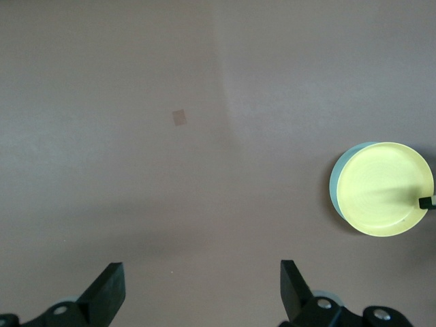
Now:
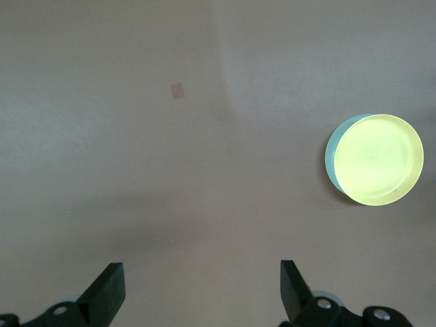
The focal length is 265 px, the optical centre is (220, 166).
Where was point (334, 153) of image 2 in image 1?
[337, 181]
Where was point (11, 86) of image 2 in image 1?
[13, 110]
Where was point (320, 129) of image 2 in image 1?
[324, 157]
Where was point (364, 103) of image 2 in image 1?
[369, 131]
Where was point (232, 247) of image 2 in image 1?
[233, 277]
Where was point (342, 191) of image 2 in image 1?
[345, 219]
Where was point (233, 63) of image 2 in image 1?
[236, 89]
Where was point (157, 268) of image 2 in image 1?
[154, 297]
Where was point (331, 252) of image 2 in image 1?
[336, 283]
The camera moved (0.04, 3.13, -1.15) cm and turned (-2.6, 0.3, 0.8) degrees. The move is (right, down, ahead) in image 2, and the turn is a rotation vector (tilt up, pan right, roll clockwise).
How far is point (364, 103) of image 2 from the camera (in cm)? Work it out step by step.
Same point in image 1: (369, 131)
Lens distortion: small
With the camera's turn undone = (369, 131) rotated by (2.6, -0.3, -0.8) degrees = (368, 117)
Shift in y = 117 − 103 = 14 px
Pixels from centre = 117 − 166 = -49 px
Depth = (focal length × move down − pixels from centre × move ahead) / shift = (265 × 3.13 − (-49) × (-1.15)) / 14 = (829.45 − 56.35) / 14 = 773.1 / 14 = 55.2 cm
